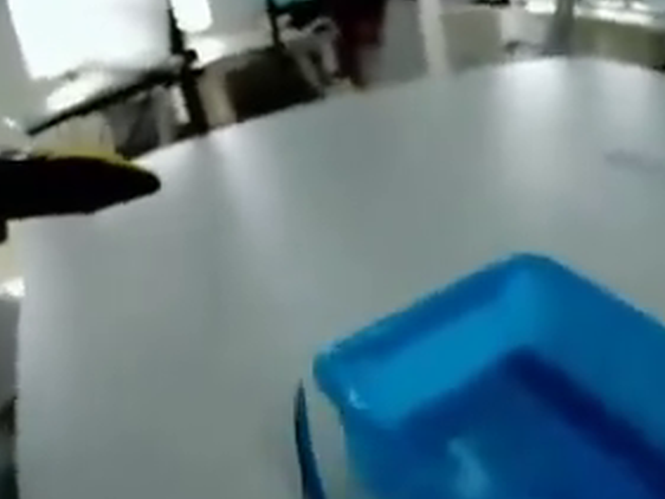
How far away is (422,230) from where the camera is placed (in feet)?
1.214

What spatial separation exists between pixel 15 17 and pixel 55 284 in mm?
3920

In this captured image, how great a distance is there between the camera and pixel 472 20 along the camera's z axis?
308.8 centimetres

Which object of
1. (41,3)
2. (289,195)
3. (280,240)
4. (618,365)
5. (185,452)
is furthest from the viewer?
(41,3)

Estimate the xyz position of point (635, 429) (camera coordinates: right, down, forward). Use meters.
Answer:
(0.133, 0.074, 0.179)

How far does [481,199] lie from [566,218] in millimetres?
75

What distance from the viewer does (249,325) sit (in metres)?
0.299

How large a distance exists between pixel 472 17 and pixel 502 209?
322.0 cm

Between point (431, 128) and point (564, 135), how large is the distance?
16.0 cm

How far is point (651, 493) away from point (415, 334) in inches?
4.83

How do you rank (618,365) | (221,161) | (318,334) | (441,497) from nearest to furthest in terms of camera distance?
(441,497)
(618,365)
(318,334)
(221,161)

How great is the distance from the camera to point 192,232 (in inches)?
17.02

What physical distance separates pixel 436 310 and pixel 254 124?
1.986 ft

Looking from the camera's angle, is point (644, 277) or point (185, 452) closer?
point (185, 452)

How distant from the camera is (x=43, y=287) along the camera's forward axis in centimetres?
39.3

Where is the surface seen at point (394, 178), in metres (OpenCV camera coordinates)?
(0.058, -0.067, 0.468)

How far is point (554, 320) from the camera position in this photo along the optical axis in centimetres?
21.6

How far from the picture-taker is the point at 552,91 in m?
0.722

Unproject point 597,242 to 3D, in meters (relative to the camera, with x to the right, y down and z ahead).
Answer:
(0.190, -0.010, 0.325)

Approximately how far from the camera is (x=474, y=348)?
22.2cm

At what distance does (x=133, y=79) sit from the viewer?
70.9 centimetres

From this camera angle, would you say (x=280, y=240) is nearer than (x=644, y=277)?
No

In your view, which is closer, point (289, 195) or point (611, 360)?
point (611, 360)
